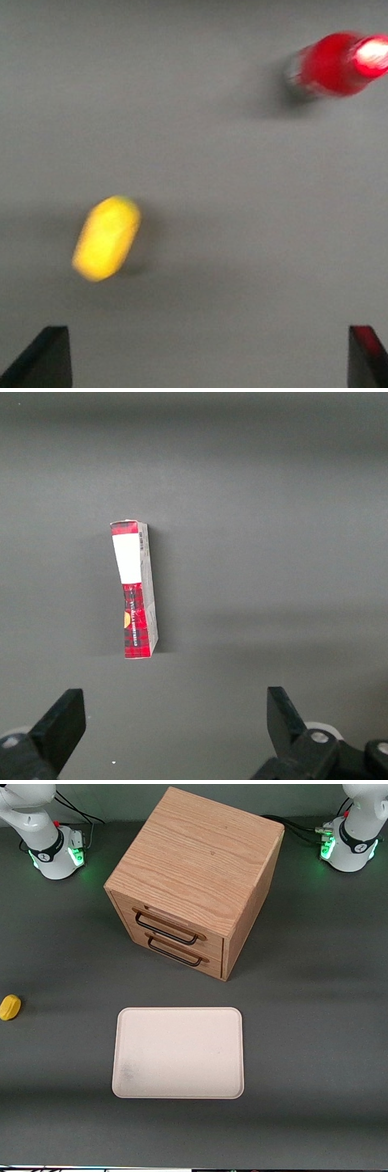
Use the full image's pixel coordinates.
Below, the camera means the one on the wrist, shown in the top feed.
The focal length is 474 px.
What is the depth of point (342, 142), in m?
0.490
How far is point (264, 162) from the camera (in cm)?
48.6
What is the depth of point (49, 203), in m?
0.474
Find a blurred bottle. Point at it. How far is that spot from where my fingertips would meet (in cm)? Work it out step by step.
Where the fingertips would meet: pixel (203, 335), depth ≈ 15.5 cm
Blurred bottle: pixel (341, 63), depth ≈ 32.2 cm
Forward = object depth - fingertip depth = 32.2 - 15.5 = 16.7 cm
Right of the fingertips ≈ 8.3 cm
Down from the fingertips ≈ -12.9 cm
Distance = √(forward² + right² + down²) = √(16.7² + 8.3² + (-12.9)²) = 22.7 cm
